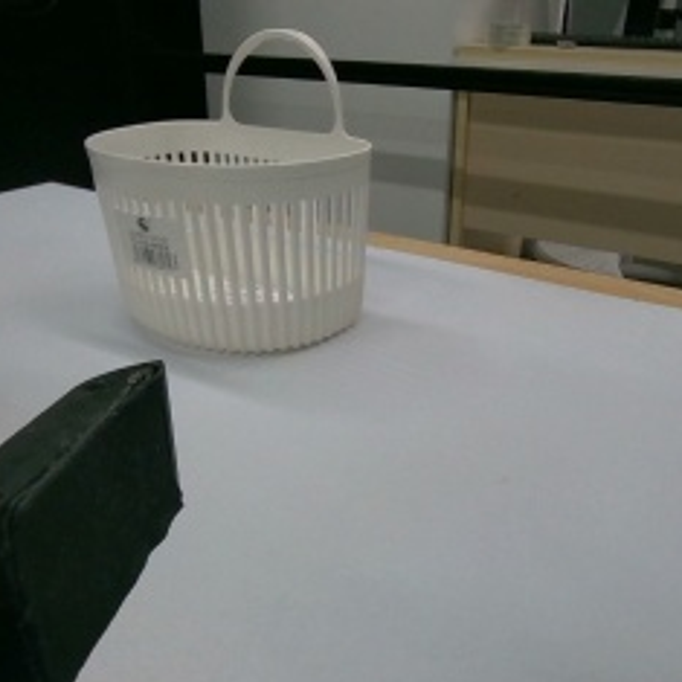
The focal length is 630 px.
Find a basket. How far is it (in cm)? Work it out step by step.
Location: (236, 236)
Opposite edges: (108, 231), (370, 167)
Span in pixels = √((370 - 108)² + (231 - 167)²) = 270 px
Real span ≈ 14.1 cm
Distance from the camera = focal length × real span / span in pixels = 630 × 14.1 / 270 = 32.9 cm
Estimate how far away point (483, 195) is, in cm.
154.5
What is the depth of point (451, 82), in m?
1.139
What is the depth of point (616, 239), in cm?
143.5
